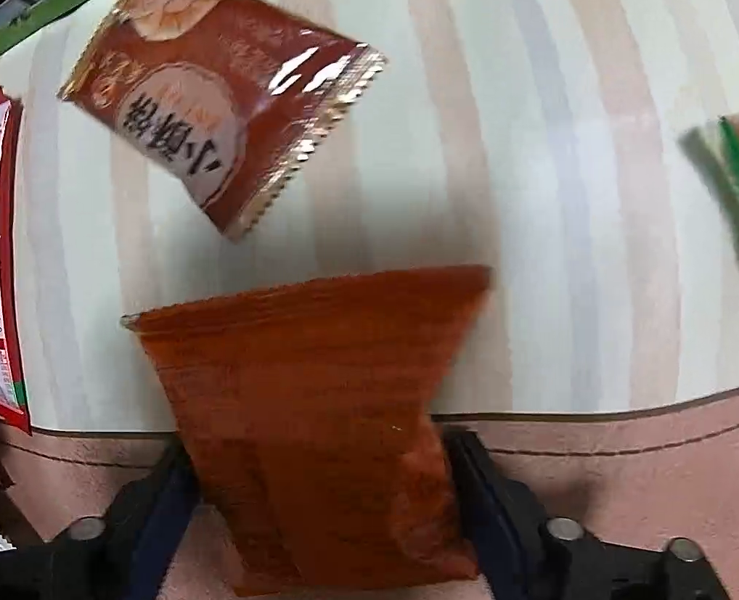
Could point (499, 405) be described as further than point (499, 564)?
Yes

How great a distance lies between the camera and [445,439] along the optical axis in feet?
0.34

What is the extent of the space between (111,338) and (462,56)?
124 mm

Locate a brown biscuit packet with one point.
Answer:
(218, 99)

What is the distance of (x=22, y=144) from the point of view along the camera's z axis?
11.4 cm

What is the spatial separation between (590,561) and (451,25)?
11.7 cm

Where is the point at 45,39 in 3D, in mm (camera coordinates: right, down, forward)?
(-114, -99, 111)

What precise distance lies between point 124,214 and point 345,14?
8.1 cm

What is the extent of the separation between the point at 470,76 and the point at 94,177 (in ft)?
0.35

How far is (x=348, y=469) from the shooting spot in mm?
87

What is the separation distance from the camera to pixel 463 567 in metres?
0.09

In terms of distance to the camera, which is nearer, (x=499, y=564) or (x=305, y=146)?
(x=499, y=564)

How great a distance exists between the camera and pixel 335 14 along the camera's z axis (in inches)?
3.85

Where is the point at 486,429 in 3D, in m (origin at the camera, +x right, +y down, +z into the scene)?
(0.029, 0.032, 0.105)

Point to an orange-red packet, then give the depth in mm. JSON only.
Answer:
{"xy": [320, 411], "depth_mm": 85}

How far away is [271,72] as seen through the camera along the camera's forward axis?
0.10 m

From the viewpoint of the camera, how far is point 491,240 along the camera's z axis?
0.10 m

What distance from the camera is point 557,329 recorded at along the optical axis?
3.91 inches
